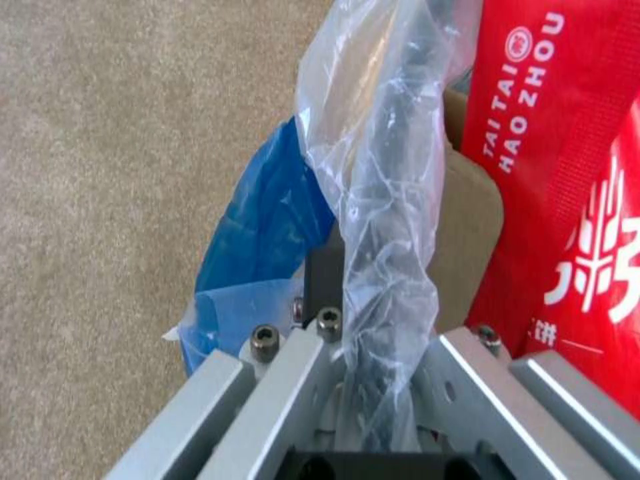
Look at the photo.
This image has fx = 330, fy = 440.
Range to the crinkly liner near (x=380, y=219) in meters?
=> It's about 0.096 m away.
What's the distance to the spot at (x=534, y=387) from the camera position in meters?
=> 0.079 m or so.
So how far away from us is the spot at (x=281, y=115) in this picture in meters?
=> 0.486 m, roughly.
